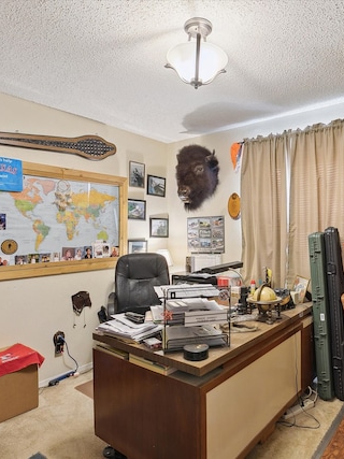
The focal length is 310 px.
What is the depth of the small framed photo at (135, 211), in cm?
373.0
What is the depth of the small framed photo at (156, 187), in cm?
396.1
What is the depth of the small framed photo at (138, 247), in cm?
373.1
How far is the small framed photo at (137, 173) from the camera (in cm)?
372.3
